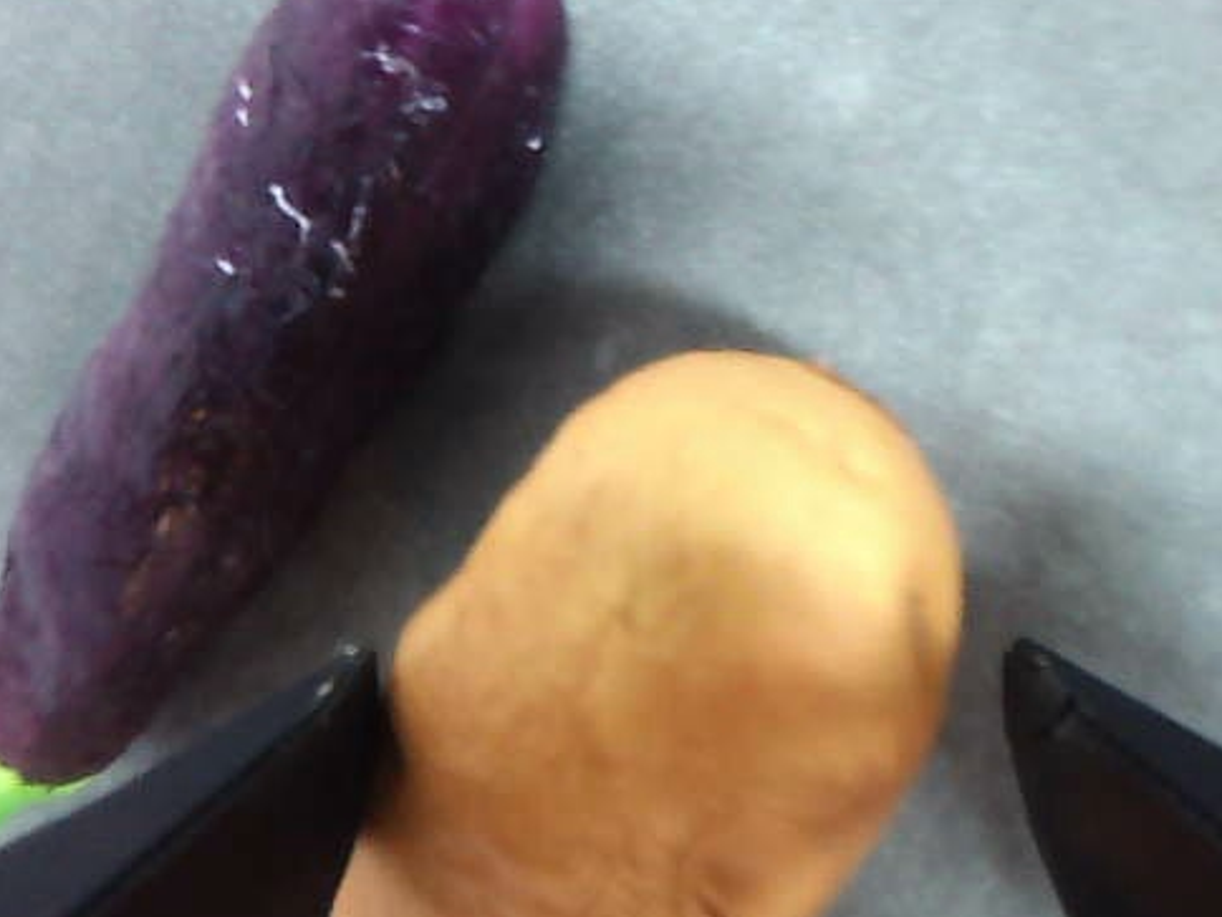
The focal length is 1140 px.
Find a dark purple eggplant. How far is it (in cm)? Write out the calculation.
Pixel: (276, 327)
Endpoints: (119, 320), (347, 451)
Span in the image = √((347 − 119)² + (451 − 320)²) = 263 px
True span ≈ 3.9 cm
Distance = focal length × true span / span in the image = 1140 × 3.9 / 263 = 16.9 cm
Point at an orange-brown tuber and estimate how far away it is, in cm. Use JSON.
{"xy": [662, 680], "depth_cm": 11.2}
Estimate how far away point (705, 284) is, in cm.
18.3
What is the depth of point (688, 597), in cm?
11.3
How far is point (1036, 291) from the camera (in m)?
0.167
